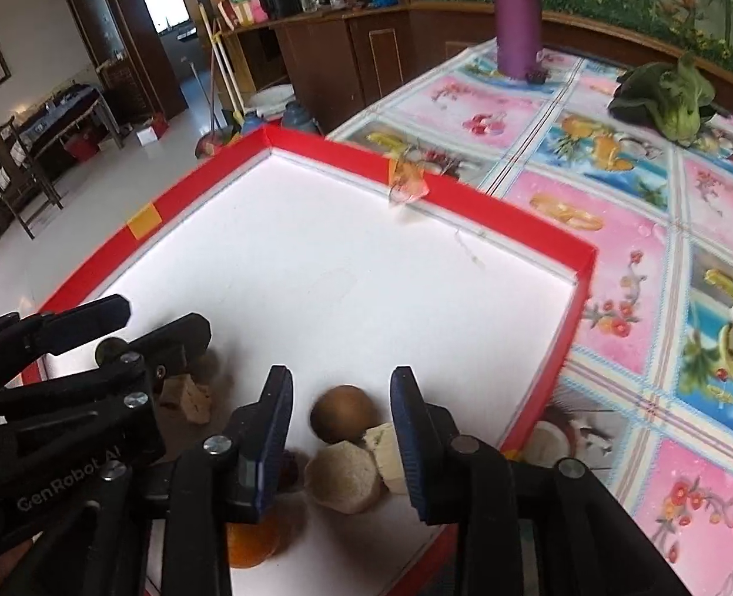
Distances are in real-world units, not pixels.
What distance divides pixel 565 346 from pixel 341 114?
156.2 centimetres

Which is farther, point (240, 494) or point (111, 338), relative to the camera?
point (111, 338)

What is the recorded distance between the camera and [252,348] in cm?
17.2

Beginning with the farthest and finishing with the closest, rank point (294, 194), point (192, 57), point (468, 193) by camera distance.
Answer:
1. point (192, 57)
2. point (294, 194)
3. point (468, 193)

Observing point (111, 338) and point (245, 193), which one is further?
point (245, 193)

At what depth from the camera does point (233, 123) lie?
73.90 inches

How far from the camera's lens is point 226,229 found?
0.229 metres

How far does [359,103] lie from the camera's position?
1.345 m

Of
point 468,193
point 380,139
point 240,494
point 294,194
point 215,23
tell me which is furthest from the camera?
point 215,23

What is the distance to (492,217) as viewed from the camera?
19.0 cm

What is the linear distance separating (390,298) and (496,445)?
89 mm

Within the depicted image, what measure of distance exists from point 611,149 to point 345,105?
137.3 cm

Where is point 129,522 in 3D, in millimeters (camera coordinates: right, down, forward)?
(-46, 46, 51)

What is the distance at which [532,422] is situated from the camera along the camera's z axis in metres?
0.112

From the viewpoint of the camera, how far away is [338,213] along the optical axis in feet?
0.737

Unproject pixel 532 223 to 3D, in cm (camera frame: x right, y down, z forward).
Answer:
(8.8, -3.8, 17.3)

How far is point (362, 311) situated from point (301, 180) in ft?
0.409

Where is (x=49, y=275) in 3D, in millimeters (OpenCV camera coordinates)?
(-1916, -112, 1571)

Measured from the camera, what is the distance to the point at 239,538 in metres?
0.097

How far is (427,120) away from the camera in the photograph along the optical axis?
30.3 cm

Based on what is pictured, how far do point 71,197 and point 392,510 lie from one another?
3.379m

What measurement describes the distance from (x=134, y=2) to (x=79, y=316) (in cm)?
362.3

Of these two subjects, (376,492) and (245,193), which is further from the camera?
(245,193)
